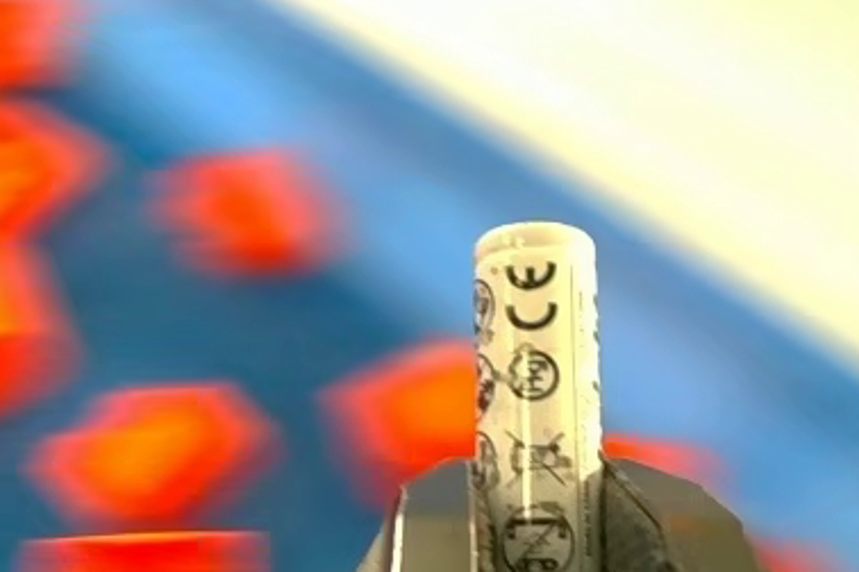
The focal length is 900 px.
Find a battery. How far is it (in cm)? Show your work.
Position in the image: (535, 450)
Edges: (476, 446), (603, 446)
Size in pixels = 603 − 476 = 127 px
True size ≈ 1.3 cm
Depth = focal length × true size / size in pixels = 900 × 1.3 / 127 = 9.2 cm
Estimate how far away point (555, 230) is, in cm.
9.8
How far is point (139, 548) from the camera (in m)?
0.184
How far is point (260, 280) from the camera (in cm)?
22.0
